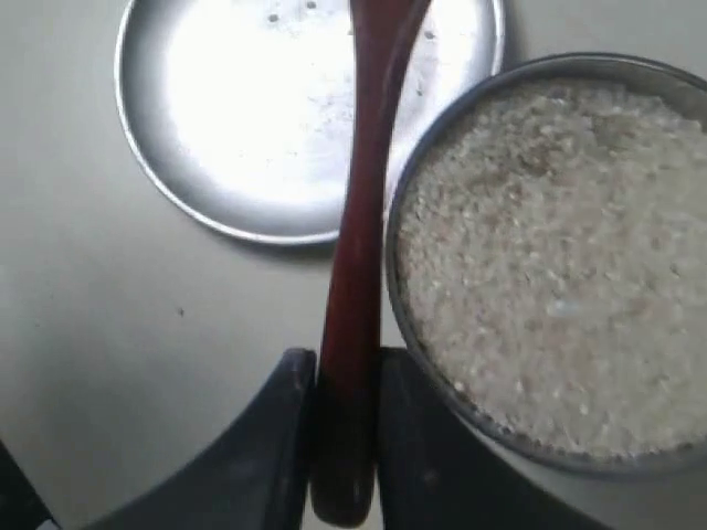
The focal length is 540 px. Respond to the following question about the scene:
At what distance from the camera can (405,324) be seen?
0.638ft

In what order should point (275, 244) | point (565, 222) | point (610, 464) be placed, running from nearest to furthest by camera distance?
point (610, 464) → point (565, 222) → point (275, 244)

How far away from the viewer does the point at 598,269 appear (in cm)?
19.3

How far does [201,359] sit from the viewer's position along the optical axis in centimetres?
26.7

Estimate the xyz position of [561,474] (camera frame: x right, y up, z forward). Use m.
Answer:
(0.087, -0.096, 0.227)

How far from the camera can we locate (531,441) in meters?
0.183

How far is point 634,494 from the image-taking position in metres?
0.221

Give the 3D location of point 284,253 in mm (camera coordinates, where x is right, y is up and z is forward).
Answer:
(-33, -5, 267)

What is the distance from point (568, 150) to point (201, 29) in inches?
7.96

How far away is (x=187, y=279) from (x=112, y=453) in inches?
3.58

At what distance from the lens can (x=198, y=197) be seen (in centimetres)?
26.9

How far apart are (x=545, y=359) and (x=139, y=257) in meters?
0.203

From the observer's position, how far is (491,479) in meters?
0.070

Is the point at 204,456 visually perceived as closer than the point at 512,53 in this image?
Yes

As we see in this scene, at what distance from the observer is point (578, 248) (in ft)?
0.638

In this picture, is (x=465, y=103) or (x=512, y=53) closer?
(x=465, y=103)

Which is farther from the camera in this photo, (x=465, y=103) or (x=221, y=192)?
(x=221, y=192)

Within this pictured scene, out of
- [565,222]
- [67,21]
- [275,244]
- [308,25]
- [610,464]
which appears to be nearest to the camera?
[610,464]

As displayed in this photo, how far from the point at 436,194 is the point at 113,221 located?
0.592 ft

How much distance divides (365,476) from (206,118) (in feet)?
0.740

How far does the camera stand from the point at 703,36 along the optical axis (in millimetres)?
245

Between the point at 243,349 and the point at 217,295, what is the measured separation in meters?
0.030

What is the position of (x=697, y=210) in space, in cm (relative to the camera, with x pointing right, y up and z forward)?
(11.8, 1.1, 18.7)
